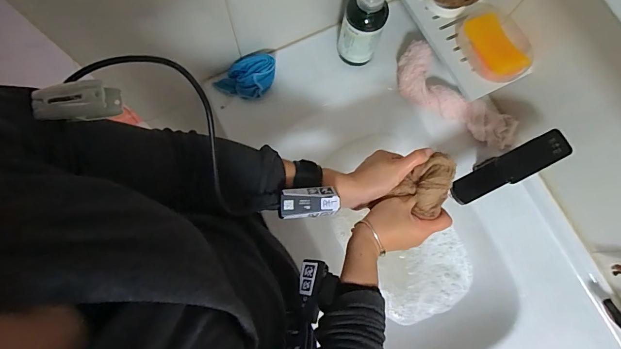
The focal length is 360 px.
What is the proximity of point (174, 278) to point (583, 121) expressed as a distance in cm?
65.3

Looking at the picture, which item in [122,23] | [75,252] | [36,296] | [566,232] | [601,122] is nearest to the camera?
[36,296]

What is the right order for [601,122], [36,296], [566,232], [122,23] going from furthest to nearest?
[566,232]
[601,122]
[122,23]
[36,296]

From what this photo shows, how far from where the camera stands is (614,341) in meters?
0.587

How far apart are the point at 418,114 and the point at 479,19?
7.83 inches

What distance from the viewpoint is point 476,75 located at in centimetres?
56.7

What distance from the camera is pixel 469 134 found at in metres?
0.677

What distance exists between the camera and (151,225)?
0.847 feet

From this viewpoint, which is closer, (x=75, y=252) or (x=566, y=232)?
(x=75, y=252)

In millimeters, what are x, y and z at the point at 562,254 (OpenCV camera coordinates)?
(442, 140, 636)

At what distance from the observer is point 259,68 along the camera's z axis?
0.639 m

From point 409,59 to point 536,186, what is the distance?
1.058 ft

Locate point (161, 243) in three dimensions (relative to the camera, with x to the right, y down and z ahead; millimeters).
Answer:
(-104, 48, 253)

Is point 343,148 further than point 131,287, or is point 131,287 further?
point 343,148

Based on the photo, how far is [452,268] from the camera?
0.716 metres

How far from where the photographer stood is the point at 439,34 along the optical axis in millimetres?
586

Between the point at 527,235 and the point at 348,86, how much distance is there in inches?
17.08

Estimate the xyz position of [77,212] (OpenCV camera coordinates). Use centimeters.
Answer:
(-14.4, 2.4, 22.4)

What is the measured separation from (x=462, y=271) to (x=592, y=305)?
20.6cm

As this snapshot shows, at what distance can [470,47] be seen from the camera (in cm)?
57.0

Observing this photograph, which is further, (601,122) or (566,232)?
(566,232)

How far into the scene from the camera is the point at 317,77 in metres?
0.703

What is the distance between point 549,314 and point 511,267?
0.092 meters
